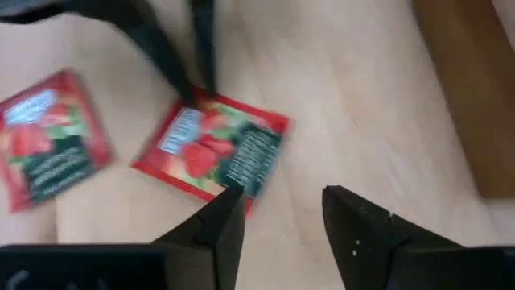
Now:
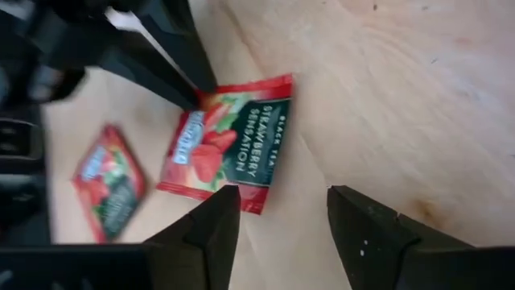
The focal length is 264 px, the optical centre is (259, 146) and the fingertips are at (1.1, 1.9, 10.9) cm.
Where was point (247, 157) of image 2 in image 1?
[238, 168]
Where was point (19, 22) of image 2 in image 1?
out of view
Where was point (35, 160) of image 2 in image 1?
out of view
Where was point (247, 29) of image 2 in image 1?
[259, 59]
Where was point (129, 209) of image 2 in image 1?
[78, 175]
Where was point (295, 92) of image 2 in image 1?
[286, 132]
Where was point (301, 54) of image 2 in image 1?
[297, 103]
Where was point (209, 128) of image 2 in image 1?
[205, 130]
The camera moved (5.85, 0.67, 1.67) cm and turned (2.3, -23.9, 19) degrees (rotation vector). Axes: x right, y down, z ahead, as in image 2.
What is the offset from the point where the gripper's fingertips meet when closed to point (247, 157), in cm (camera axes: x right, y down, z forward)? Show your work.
Same point in image 1: (238, 168)
Lens distortion: small
Without the rotation = (238, 168) rotated by (-2.3, 23.9, -19) degrees = (361, 167)
Shift in x = 361 - 247 = 114 px
Pixels from centre = 361 - 259 = 102 px
Depth = (focal length · move right - pixels from centre · move ahead) / shift = (264 · 5.85 - 102 · 1.67) / 114 = (1544.4 - 170.34) / 114 = 1374.06 / 114 = 12.1 cm
Right of the camera = (x - centre x) · depth / focal length = (247 - 259) · 12.1 / 264 = -0.5 cm
Down from the camera = (y - centre y) · depth / focal length = (157 - 146) · 12.1 / 264 = 0.5 cm
From the fingertips = (right, down, depth) - fingertips = (-0.5, 0.5, 12.1) - (1.1, 1.9, 10.9) = (-1.6, -1.4, 1.2) cm
Between the fingers? maybe
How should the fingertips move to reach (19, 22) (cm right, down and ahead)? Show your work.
Same point in image 1: out of view, so can't triangulate
Estimated depth ≈ 12.3 cm
Right of the camera = (x - centre x) · depth / focal length = (19 - 259) · 12.3 / 264 = -11.2 cm
Down from the camera = (y - centre y) · depth / focal length = (22 - 146) · 12.3 / 264 = -5.8 cm
From the fingertips = (right, down, depth) - fingertips = (-11.2, -5.8, 12.3) - (1.1, 1.9, 10.9) = (-12.3, -7.7, 1.4) cm
Between the fingers? no
